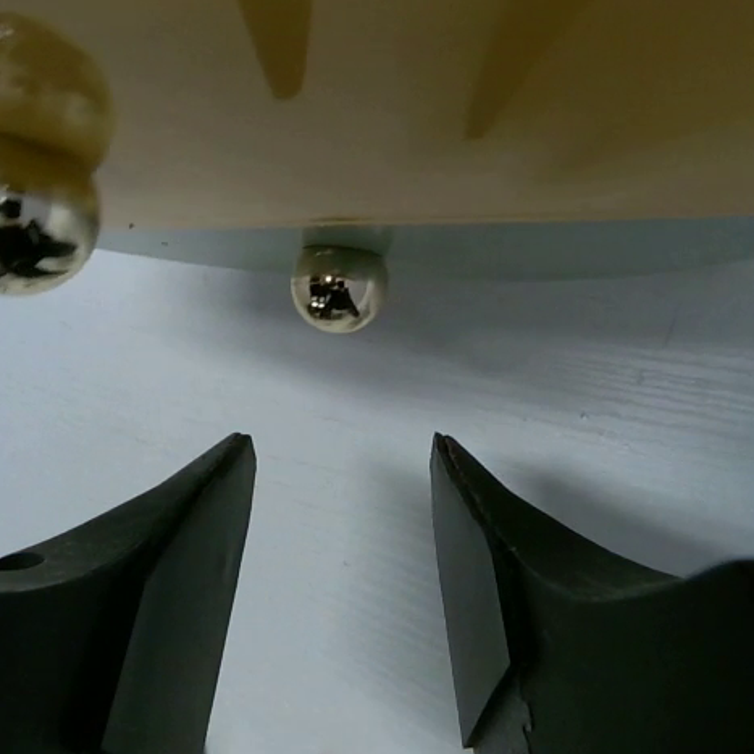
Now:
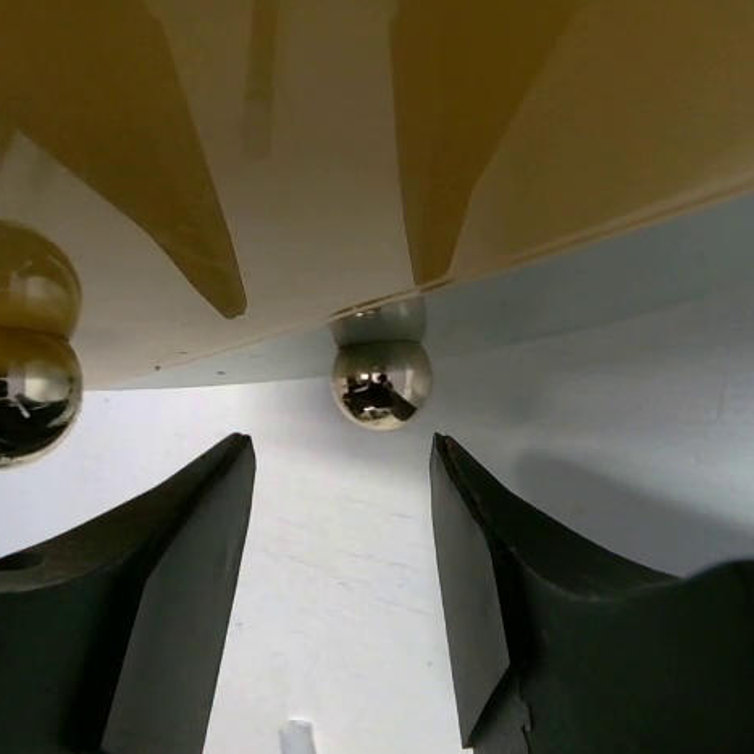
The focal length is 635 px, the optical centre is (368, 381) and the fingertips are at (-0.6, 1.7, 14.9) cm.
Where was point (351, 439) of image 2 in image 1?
[279, 345]
